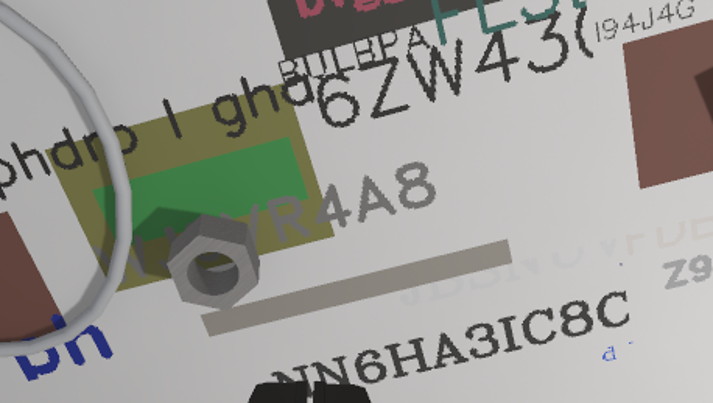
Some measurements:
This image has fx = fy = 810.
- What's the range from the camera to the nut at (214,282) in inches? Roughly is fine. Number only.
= 10
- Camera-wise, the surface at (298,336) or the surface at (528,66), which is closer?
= surface at (528,66)
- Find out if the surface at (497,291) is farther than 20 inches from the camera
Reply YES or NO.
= NO
